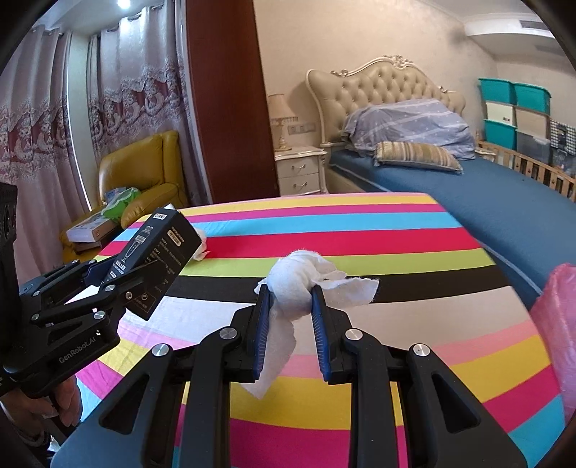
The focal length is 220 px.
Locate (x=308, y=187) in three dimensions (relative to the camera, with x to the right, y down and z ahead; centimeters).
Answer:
(14.7, -39.2, 173.5)

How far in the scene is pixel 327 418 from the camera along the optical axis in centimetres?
12.0

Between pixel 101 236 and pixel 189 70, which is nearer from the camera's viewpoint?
pixel 189 70

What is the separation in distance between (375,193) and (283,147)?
1.490 meters

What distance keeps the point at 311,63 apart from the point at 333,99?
421 mm

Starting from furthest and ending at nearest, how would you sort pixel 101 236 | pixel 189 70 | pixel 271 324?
pixel 101 236 > pixel 189 70 > pixel 271 324

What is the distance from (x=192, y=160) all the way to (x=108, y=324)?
6.032 ft

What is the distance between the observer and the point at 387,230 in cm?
33.3

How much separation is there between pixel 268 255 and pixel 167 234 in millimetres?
183

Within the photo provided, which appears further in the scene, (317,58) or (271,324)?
(317,58)

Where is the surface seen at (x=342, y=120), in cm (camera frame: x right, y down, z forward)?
(46.0, -102.9, 172.3)

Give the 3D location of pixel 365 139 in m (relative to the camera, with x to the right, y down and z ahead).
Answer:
(0.553, -0.713, 1.445)

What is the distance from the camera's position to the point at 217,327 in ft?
0.694

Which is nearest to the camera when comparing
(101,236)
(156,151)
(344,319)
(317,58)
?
(344,319)

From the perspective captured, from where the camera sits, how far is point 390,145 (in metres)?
1.172

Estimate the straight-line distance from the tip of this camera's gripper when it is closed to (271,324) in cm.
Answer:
2.2

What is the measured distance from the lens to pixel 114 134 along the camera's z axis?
4.489ft

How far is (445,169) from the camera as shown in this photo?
1010 millimetres

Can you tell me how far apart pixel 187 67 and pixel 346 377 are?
952 mm

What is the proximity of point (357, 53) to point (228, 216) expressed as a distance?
7.212 ft

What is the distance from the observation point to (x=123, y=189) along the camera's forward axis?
1.224 m

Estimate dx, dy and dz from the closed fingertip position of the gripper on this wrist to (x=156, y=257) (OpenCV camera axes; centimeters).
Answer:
(-10.0, -2.1, 1.3)

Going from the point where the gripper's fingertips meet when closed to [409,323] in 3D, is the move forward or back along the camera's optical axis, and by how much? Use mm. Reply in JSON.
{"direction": "forward", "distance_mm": 54}

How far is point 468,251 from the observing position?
25.0 centimetres

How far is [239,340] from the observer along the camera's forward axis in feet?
0.242

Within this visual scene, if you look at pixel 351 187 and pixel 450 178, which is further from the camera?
pixel 351 187

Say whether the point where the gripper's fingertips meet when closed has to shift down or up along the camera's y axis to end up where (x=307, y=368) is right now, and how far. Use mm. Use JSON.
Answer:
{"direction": "down", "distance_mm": 74}
